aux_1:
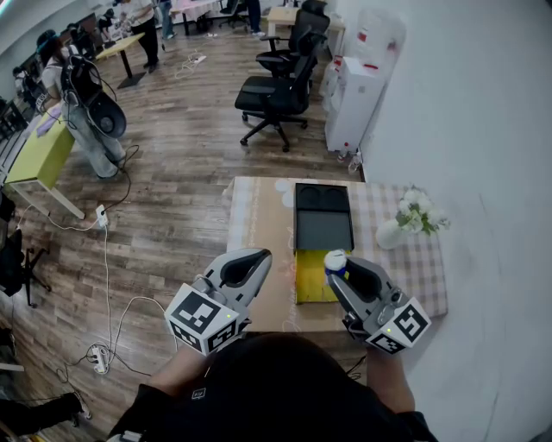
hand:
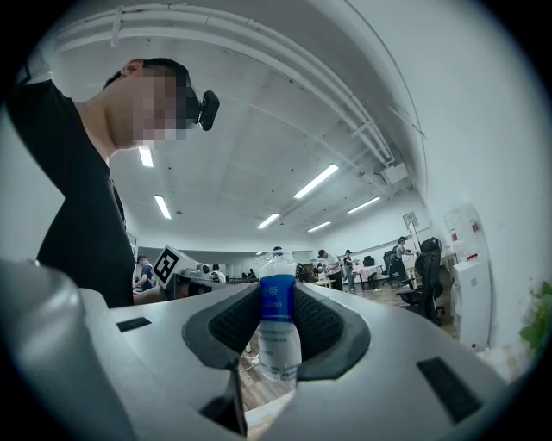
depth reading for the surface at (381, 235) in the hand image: 14.4 feet
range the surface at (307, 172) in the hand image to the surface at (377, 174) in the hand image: 6.0 feet
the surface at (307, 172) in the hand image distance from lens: 11.3 feet
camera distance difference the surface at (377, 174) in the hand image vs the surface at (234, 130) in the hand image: 1.2 feet
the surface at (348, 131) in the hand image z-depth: 7.6 feet
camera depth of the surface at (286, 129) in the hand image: 7.7 feet
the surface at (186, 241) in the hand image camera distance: 13.8 feet
